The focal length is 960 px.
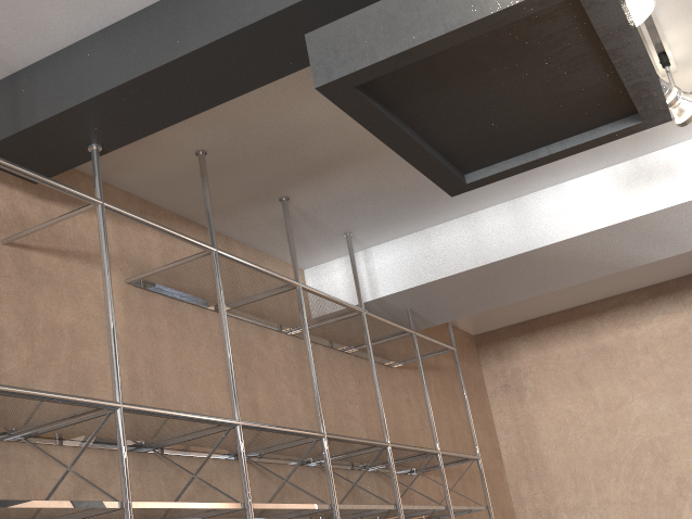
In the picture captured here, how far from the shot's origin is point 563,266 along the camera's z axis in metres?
4.41

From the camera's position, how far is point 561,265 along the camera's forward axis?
4.39 metres

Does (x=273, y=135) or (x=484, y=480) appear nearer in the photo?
(x=273, y=135)

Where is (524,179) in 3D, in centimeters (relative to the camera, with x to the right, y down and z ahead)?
(74, -33, 399)

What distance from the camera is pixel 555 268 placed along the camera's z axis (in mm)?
4420

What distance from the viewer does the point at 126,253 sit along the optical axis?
3.32 m

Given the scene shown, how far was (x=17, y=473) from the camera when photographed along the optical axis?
2573mm

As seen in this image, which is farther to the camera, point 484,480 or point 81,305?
point 484,480

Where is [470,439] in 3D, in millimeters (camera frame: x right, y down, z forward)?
(770, 1114, 6026)

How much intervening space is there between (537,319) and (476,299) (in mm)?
2055

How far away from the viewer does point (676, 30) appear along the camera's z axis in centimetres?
304

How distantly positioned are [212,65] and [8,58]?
1.90 ft

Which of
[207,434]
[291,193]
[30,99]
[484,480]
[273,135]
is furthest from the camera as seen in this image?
[484,480]

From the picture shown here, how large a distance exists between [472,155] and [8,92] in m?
1.27

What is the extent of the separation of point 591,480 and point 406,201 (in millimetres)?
3065

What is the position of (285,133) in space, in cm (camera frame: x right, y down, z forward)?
(-20, -43, 323)

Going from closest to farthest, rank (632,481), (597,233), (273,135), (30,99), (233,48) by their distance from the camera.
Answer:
(233,48) → (30,99) → (273,135) → (597,233) → (632,481)

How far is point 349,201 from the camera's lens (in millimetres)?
3884

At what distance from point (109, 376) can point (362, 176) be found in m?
1.24

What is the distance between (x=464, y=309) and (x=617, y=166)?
116 centimetres

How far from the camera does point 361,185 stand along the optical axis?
375 centimetres

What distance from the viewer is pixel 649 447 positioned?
20.0ft

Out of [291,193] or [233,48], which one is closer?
[233,48]
